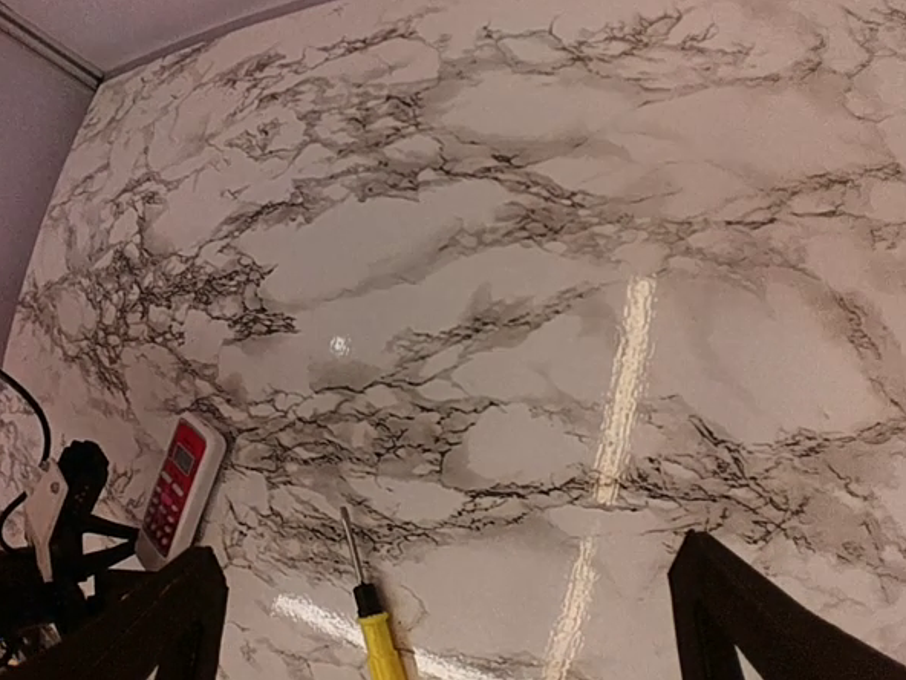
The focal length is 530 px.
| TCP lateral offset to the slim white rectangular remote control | Left 0.19 meters |
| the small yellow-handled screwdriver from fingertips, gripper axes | Left 0.04 meters, then down 0.20 meters, then forward 0.09 meters |
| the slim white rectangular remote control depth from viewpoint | 0.34 meters |
